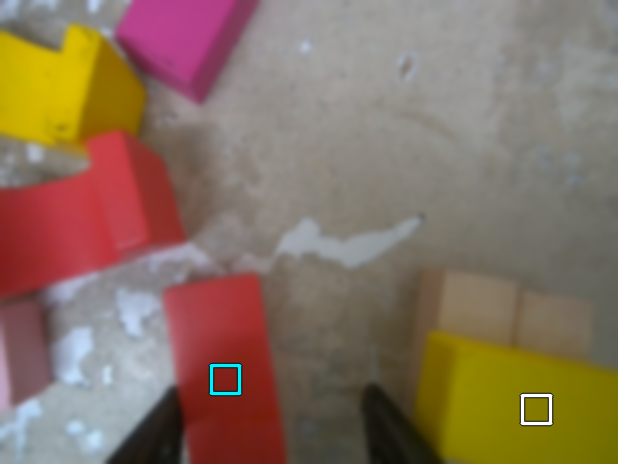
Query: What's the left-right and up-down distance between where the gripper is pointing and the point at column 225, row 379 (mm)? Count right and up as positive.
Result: (-14, +15)
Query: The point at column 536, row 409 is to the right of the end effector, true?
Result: Yes.
